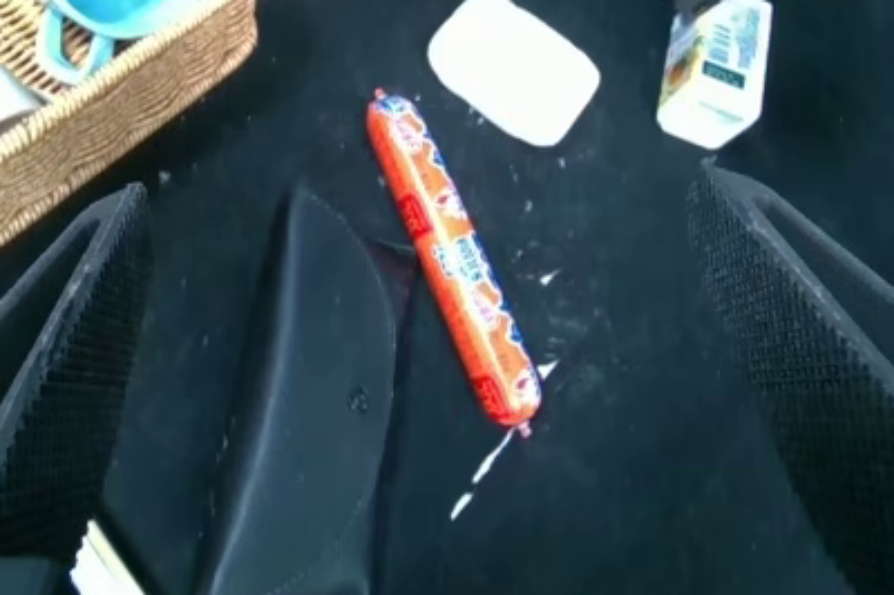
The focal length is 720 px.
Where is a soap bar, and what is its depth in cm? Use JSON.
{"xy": [515, 65], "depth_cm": 38.9}
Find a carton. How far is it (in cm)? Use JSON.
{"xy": [716, 72], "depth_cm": 37.4}
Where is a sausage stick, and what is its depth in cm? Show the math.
Position in the image: (452, 260)
Edges: (378, 93), (525, 426)
Apparent size = √((525 − 378)² + (426 − 93)²) = 364 px
Real size ≈ 16.9 cm
Depth = focal length × real size ÷ apparent size = 720 × 16.9 ÷ 364 = 33.4 cm
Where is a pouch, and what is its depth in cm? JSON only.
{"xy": [320, 405], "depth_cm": 28.1}
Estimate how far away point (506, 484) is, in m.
0.32
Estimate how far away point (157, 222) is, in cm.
33.2
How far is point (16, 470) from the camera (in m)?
0.07
